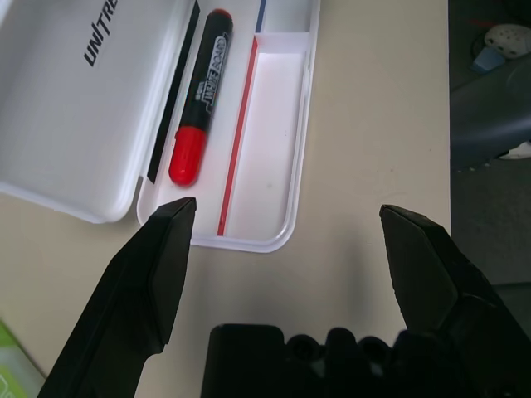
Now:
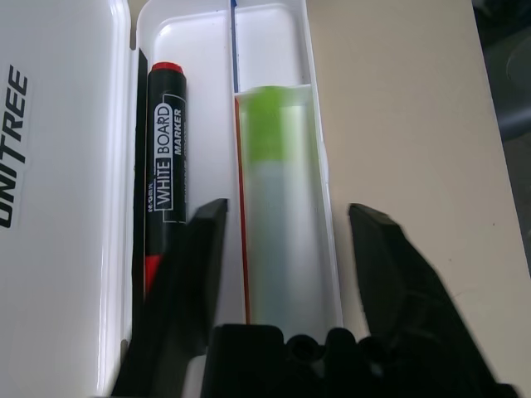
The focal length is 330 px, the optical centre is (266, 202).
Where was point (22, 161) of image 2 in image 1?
[108, 33]
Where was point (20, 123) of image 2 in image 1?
[112, 11]
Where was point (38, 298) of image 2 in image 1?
[97, 118]
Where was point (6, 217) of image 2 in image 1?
[92, 59]
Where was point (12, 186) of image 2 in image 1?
[99, 44]
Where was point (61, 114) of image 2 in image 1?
[137, 18]
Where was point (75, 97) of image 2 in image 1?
[148, 13]
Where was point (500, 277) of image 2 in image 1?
[433, 196]
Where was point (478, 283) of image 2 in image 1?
[415, 197]
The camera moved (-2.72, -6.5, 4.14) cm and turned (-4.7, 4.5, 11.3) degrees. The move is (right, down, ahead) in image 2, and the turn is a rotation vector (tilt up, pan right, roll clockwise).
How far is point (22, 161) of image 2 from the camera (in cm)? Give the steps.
Same point in image 1: (108, 33)
Lens distortion: small
With the camera's turn undone = (108, 33) rotated by (4.7, -4.5, -11.3) degrees = (31, 29)
Shift in y = 29 - 161 = -132 px
Pixels from centre = 29 - 202 = -173 px
Depth = (focal length * move down - pixels from centre * move ahead) / shift = (330 * (-6.5) - (-173) * 4.14) / (-132) = (-2145 - (-716.22)) / (-132) = -1428.78 / (-132) = 10.8 cm
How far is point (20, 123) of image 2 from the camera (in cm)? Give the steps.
Same point in image 1: (112, 11)
Lens distortion: small
With the camera's turn undone = (112, 11) rotated by (4.7, -4.5, -11.3) degrees = (29, 4)
Shift in y = 4 - 123 = -119 px
Pixels from centre = 4 - 202 = -198 px
Depth = (focal length * move down - pixels from centre * move ahead) / shift = (330 * (-6.5) - (-198) * 4.14) / (-119) = (-2145 - (-819.72)) / (-119) = -1325.28 / (-119) = 11.1 cm
